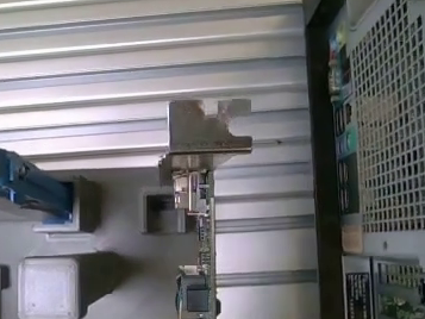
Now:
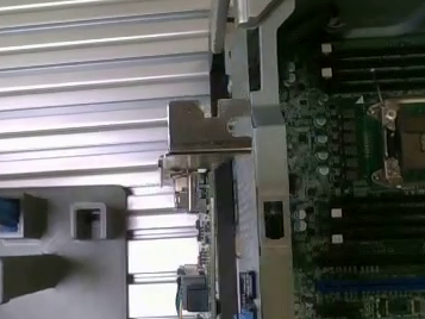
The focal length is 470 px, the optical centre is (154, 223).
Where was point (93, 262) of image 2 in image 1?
[160, 262]
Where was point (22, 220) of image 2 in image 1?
[77, 209]
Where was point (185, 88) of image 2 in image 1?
[271, 48]
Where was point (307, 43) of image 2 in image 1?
out of view
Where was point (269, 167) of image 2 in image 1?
out of view
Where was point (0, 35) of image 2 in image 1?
out of view
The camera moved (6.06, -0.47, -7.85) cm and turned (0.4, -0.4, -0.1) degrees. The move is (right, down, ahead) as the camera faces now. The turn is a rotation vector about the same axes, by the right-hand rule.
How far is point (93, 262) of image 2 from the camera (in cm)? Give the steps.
In image 1: (160, 262)
Lens distortion: small
Corrected for the turn = (160, 262) rotated by (-0.4, 0.4, 0.1) degrees = (163, 265)
Disparity in x = 163 - 93 = 70 px
Pixels from centre = 163 - 154 = 9 px
Depth = (focal length · move right - pixels from centre · move ahead) / disparity = (470 · 6.06 - 9 · (-7.85)) / 70 = (2848.2 - (-70.65)) / 70 = 2918.85 / 70 = 41.7 cm
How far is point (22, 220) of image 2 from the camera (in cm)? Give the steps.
In image 1: (77, 209)
Lens distortion: small
Corrected for the turn = (77, 209) rotated by (-0.4, 0.4, 0.1) degrees = (80, 212)
Disparity in x = 80 - 22 = 58 px
Pixels from centre = 80 - 154 = -74 px
Depth = (focal length · move right - pixels from centre · move ahead) / disparity = (470 · 6.06 - (-74) · (-7.85)) / 58 = (2848.2 - 580.9) / 58 = 2267.3 / 58 = 39.1 cm
